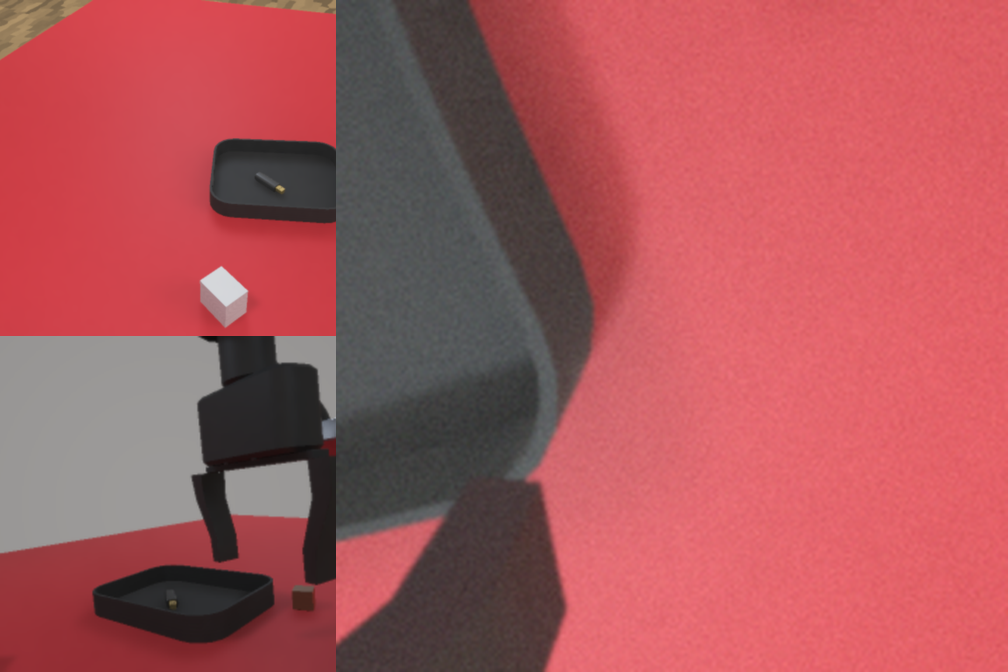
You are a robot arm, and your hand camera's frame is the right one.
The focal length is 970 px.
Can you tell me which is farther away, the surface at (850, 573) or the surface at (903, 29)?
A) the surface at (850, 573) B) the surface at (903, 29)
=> A)
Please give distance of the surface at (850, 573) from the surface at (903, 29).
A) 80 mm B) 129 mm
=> B)
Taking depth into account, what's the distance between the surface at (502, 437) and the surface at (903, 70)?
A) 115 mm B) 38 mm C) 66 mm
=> A)
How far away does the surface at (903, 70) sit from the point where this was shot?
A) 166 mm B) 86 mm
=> A)
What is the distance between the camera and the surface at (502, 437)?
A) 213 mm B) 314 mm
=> A)
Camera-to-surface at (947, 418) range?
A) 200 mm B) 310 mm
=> A)
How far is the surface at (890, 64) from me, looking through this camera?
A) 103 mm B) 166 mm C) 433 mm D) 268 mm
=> B)
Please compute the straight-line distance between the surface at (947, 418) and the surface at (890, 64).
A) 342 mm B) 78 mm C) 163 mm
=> B)
